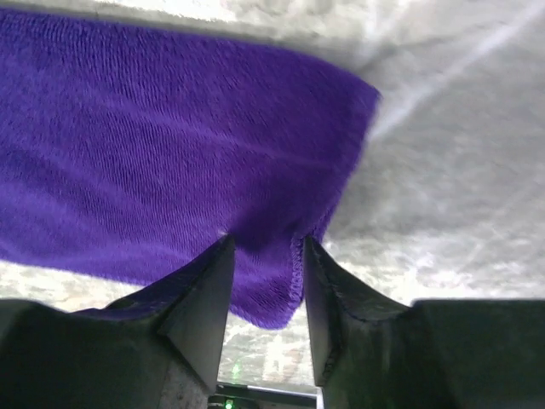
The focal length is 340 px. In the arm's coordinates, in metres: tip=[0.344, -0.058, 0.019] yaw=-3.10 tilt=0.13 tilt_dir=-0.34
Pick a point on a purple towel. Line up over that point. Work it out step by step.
Purple towel: at (171, 153)
Spot straight below the gripper: (267, 244)
Gap right in the picture ~ -0.034 m
Gap up in the picture ~ 0.046 m
Picture right, in the arm's axes = (cos(yaw), sin(yaw)) = (cos(-3.10), sin(-3.10)) = (-0.999, -0.042)
Picture up, in the arm's axes = (-sin(yaw), cos(yaw)) = (0.042, -0.999)
Move = gap right * picture right + gap up * picture up = -0.034 * (-0.999, -0.042) + 0.046 * (0.042, -0.999) = (0.036, -0.045) m
New position = tip + move = (0.344, -0.058) + (0.036, -0.045) = (0.380, -0.103) m
Distance to move = sqrt(0.036**2 + (-0.045)**2) = 0.058 m
Already lined up (within 0.02 m)? 0.058 >= 0.02, so no
